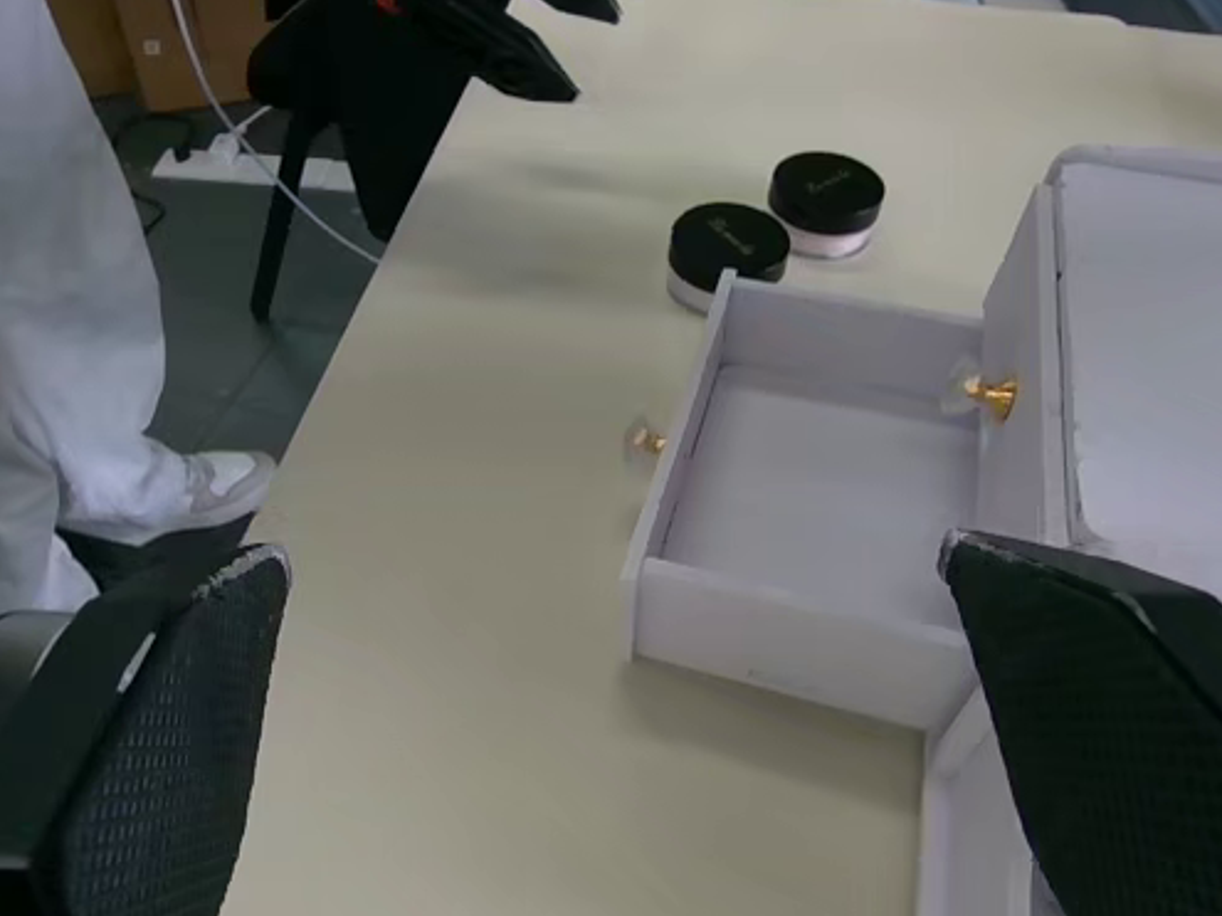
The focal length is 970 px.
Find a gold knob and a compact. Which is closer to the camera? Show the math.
Gold knob: at (996, 396), depth ≈ 26.4 cm
Compact: at (719, 235), depth ≈ 41.5 cm
Comparison: 26.4 < 41.5
Closer to the camera: gold knob
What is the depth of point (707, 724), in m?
0.298
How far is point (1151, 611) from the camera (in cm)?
7.4
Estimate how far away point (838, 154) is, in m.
0.453
